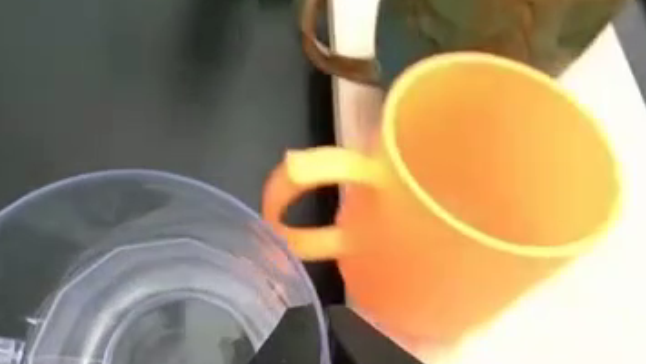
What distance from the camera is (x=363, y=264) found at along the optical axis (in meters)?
0.24

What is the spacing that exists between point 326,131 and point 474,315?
0.17 metres

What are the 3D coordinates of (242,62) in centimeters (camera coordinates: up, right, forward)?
(7.7, -5.3, 39.1)

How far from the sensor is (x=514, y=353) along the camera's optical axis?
27.3cm

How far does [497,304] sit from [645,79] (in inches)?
13.55

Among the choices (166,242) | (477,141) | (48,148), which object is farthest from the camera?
(48,148)

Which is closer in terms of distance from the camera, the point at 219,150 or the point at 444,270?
the point at 444,270

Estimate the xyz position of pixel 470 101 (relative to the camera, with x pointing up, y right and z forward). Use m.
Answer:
(0.031, 0.056, 0.238)

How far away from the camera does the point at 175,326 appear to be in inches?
4.98

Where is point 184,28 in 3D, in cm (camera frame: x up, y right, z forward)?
(10.2, -9.3, 39.7)

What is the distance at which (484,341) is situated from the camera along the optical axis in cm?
27.3

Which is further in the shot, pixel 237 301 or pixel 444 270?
pixel 444 270

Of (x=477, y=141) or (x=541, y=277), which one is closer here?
(x=541, y=277)

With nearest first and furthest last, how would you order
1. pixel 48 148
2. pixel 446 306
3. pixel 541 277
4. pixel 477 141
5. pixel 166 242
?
pixel 166 242
pixel 541 277
pixel 446 306
pixel 477 141
pixel 48 148

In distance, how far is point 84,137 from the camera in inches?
12.96

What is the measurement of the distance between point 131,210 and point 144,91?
254 mm

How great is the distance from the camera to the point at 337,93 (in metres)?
0.34

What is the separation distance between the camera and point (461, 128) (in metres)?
0.25

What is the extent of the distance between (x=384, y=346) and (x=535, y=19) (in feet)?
0.62

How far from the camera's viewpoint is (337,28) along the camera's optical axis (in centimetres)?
36.4

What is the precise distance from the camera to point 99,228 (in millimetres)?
122

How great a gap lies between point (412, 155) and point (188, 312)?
14.8 centimetres
